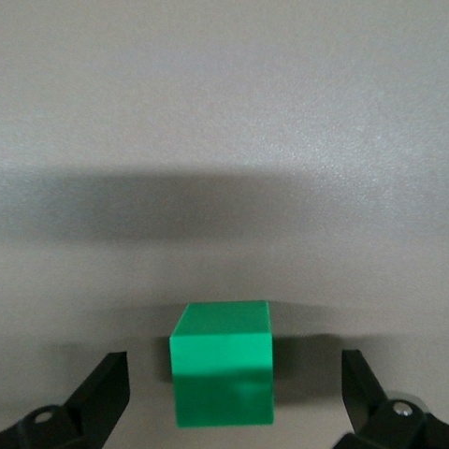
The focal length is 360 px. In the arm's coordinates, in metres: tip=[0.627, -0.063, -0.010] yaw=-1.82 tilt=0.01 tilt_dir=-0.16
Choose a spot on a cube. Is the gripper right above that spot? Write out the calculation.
Cube: pixel (222, 373)
Spot straight below the gripper: (235, 357)
Gap right in the image ≈ -0.002 m
Gap up in the image ≈ 0.014 m, after correcting for the viewing angle (in raw pixels, the point is below the landing spot)
Image right, in the arm's axes = (cos(yaw), sin(yaw)) = (cos(-1.82), sin(-1.82)) = (-0.247, -0.969)
Image up, in the arm's axes = (-sin(yaw), cos(yaw)) = (0.969, -0.247)
Move = gap right × image right + gap up × image up = -0.002 × (-0.247, -0.969) + 0.014 × (0.969, -0.247) = (0.014, -0.002) m
Goal = tip + move = (0.627, -0.063) + (0.014, -0.002) = (0.641, -0.065) m
Length of the move = √(0.014² + (-0.002)²) = 0.014 m
Lined up (within 0.02 m)? 0.014 < 0.02, so yes
